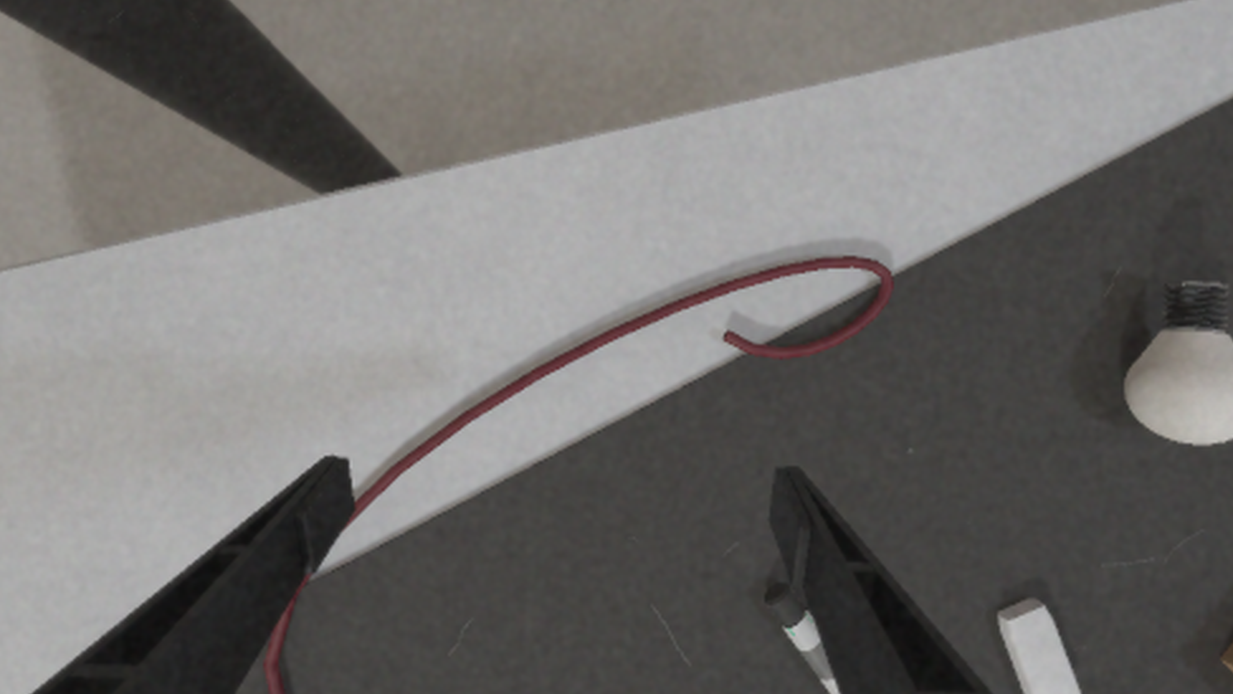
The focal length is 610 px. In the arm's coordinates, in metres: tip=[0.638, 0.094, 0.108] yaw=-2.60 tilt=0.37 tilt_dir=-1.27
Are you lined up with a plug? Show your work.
Plug: pixel (1041, 667)
Where the gripper would land: (558, 417)
Offset right in the image ≈ 0.173 m
Offset up in the image ≈ -0.085 m
Image right, in the arm's axes = (cos(yaw), sin(yaw)) = (cos(-2.60), sin(-2.60)) = (-0.857, -0.516)
Image up, in the arm's axes = (-sin(yaw), cos(yaw)) = (0.516, -0.857)
Move = offset right × image right + offset up × image up = 0.173 × (-0.857, -0.516) + (-0.085) × (0.516, -0.857) = (-0.192, -0.016) m
Target = tip + move = (0.638, 0.094) + (-0.192, -0.016) = (0.446, 0.078) m
Distance to move = √((-0.192)² + (-0.016)²) = 0.193 m
Lined up (within 0.02 m)? 0.193 ≥ 0.02, so no
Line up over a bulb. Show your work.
Bulb: pixel (1193, 371)
Where the gripper would land: (558, 417)
Offset right in the image ≈ 0.209 m
Offset up in the image ≈ 0.021 m
Image right, in the arm's axes = (cos(yaw), sin(yaw)) = (cos(-2.60), sin(-2.60)) = (-0.857, -0.516)
Image up, in the arm's axes = (-sin(yaw), cos(yaw)) = (0.516, -0.857)
Move = offset right × image right + offset up × image up = 0.209 × (-0.857, -0.516) + 0.021 × (0.516, -0.857) = (-0.168, -0.126) m
Target = tip + move = (0.638, 0.094) + (-0.168, -0.126) = (0.470, -0.032) m
Distance to move = √((-0.168)² + (-0.126)²) = 0.210 m
Already lined up (within 0.02 m)? 0.210 ≥ 0.02, so no
